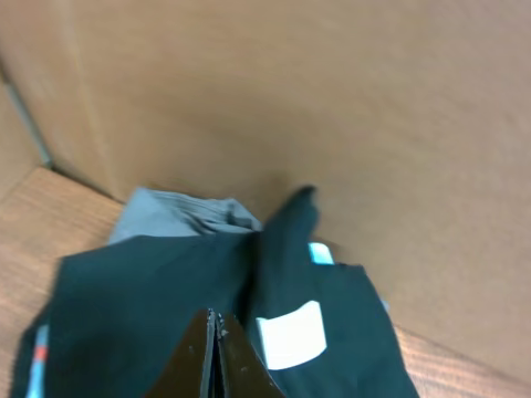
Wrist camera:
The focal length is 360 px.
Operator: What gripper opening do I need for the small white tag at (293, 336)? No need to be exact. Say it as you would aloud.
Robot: Forty millimetres.
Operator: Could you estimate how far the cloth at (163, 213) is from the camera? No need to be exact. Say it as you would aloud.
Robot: Three hundred seventeen millimetres.
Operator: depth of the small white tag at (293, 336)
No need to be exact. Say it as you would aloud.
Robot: Two hundred twelve millimetres.
